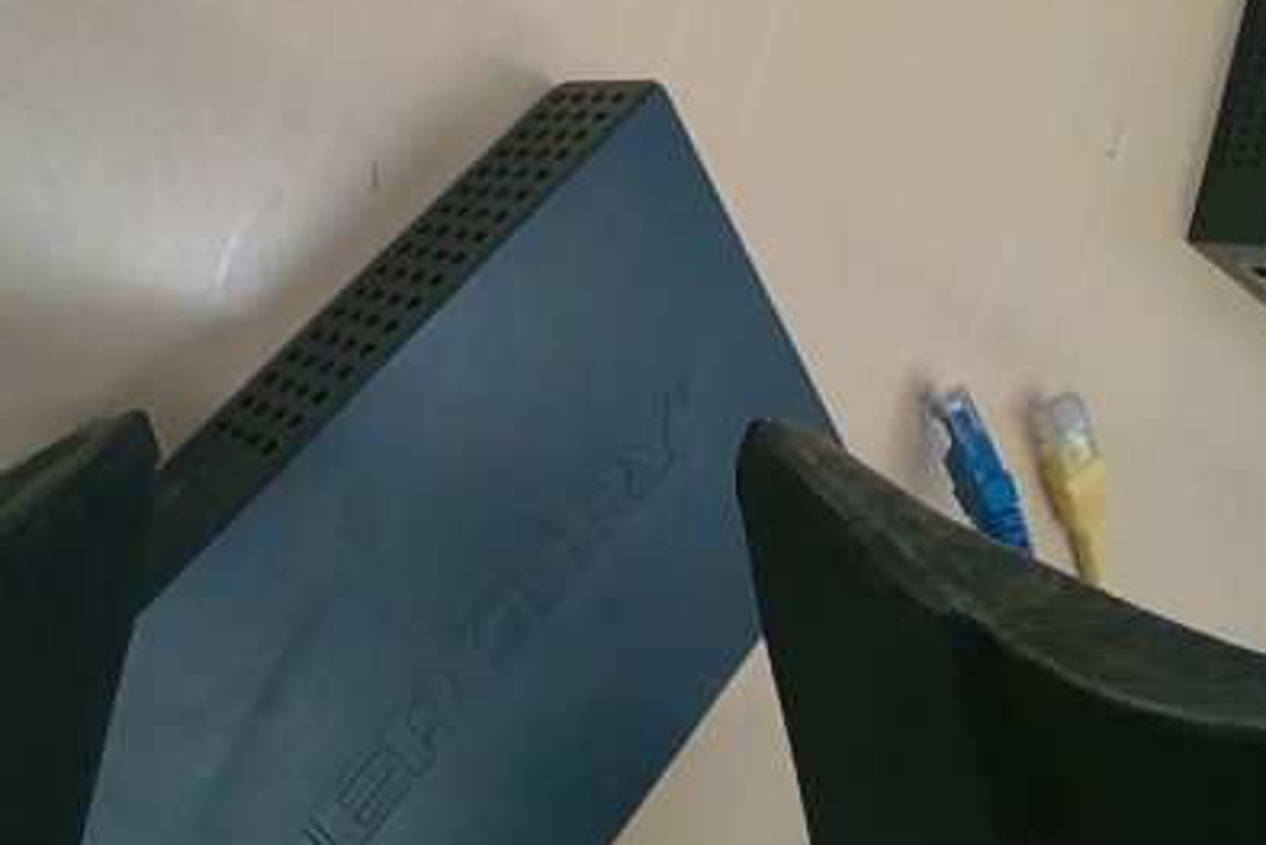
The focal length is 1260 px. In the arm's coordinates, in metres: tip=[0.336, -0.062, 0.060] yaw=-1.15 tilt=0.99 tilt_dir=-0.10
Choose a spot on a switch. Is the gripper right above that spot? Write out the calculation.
Switch: pixel (457, 612)
Going straight down, the gripper lands at: (324, 412)
Error right in the picture: about 0.022 m
Error up in the picture: about -0.033 m
Picture right, in the arm's axes = (cos(yaw), sin(yaw)) = (cos(-1.15), sin(-1.15)) = (0.408, -0.913)
Picture up, in the arm's axes = (-sin(yaw), cos(yaw)) = (0.913, 0.408)
Move = error right * picture right + error up * picture up = 0.022 * (0.408, -0.913) + (-0.033) * (0.913, 0.408) = (-0.021, -0.034) m
Target = tip + move = (0.336, -0.062) + (-0.021, -0.034) = (0.315, -0.096) m
Length of the move = sqrt((-0.021)^2 + (-0.034)^2) = 0.040 m
Lined up (within 0.02 m)? 0.040 >= 0.02, so no
